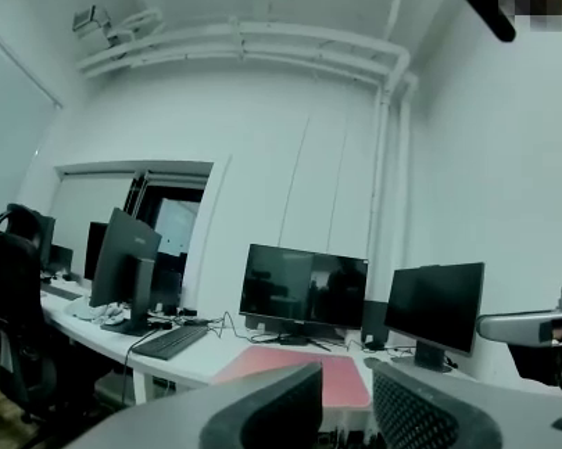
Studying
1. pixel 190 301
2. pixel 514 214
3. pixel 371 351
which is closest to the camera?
pixel 514 214

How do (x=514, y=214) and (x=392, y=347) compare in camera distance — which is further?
(x=392, y=347)

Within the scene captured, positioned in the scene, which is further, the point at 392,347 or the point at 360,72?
the point at 360,72

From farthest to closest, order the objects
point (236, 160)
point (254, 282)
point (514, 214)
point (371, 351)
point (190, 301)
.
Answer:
1. point (236, 160)
2. point (190, 301)
3. point (254, 282)
4. point (371, 351)
5. point (514, 214)

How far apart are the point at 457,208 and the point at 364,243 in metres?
0.603

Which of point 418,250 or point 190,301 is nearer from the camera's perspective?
point 418,250

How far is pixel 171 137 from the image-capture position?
6.021 ft

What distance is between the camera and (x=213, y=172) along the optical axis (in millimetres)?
1587

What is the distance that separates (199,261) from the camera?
4.521 feet

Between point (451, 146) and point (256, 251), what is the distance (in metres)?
1.428

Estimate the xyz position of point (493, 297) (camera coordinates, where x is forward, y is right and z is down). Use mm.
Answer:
(536, 856, 274)

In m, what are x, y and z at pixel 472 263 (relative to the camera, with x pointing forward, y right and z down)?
(0.498, 0.626, 0.111)

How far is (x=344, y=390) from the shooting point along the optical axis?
448 millimetres

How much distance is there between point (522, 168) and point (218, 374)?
1.377 metres

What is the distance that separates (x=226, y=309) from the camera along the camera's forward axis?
1260 mm

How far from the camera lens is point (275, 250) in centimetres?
108.1

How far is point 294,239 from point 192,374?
948 millimetres

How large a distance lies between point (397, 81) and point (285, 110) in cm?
95.8

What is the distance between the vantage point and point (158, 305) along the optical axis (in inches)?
48.39

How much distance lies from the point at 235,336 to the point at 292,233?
0.688 m

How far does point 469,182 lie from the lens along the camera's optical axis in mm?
862

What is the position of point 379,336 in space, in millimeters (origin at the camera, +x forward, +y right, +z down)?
(917, 499, 592)

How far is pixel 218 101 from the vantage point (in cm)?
190.4
